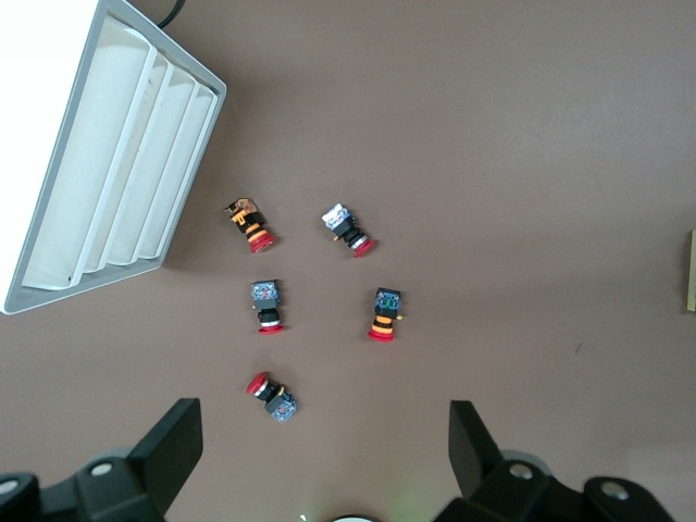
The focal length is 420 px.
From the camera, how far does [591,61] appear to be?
57.9 centimetres

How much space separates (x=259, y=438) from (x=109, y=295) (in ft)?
1.08

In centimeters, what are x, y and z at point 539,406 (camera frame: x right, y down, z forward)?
(29.7, 22.1, 66.0)

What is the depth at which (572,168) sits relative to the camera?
0.60m

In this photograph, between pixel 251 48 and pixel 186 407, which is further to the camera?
pixel 251 48

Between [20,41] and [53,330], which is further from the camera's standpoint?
[53,330]

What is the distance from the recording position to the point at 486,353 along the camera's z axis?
649 millimetres

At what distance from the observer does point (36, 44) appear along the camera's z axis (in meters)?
0.32

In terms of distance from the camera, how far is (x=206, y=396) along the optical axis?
67.3cm

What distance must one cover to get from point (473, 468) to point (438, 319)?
534 millimetres

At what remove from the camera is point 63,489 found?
0.10 m

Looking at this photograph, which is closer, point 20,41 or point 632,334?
point 20,41

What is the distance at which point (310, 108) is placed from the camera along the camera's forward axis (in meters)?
0.60

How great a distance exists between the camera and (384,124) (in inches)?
23.63

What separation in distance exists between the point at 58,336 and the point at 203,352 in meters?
0.23

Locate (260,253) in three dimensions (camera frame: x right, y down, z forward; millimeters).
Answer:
(-137, -18, 634)

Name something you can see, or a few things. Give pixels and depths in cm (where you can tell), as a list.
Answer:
- red push button (272, 395): 64.9 cm
- load switch (692, 272)

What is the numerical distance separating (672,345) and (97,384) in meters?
0.91
